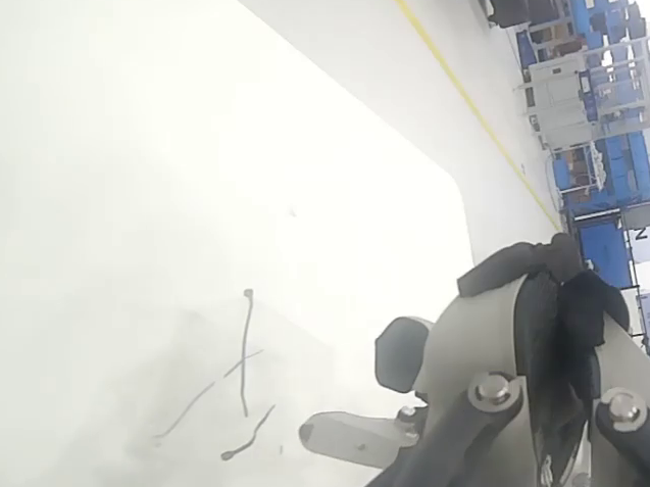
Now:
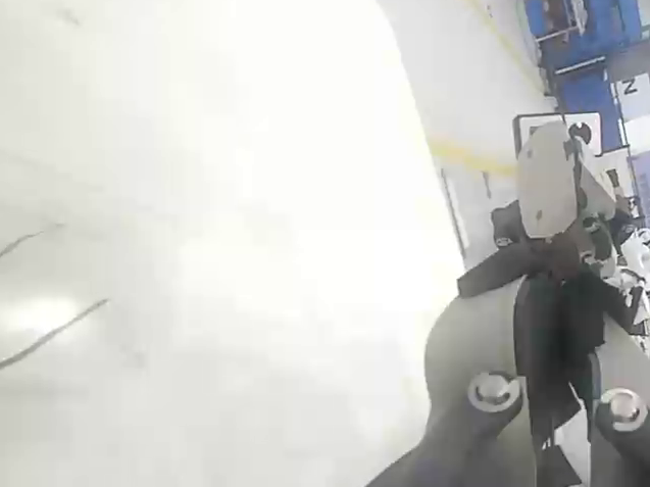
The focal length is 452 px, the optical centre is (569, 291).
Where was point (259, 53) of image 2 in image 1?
[377, 221]
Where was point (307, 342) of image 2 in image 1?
hidden
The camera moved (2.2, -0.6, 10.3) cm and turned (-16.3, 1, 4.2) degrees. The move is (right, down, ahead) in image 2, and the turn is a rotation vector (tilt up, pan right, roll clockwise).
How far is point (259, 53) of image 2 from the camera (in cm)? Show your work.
Same point in image 1: (377, 221)
Lens distortion: small
With the camera's turn undone = (377, 221) rotated by (16.3, -1, -4.2) degrees = (340, 95)
Disparity in x = 340 - 259 = 81 px
Pixels from centre = 340 - 569 = -229 px
Depth = (focal length · move right - pixels from centre · move ahead) / disparity = (452 · 2.2 - (-229) · 10.3) / 81 = (994.4 - (-2358.7)) / 81 = 3353.1 / 81 = 41.4 cm
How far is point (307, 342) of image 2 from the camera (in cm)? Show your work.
Same point in image 1: hidden, so can't triangulate
Depth ≈ 40.0 cm
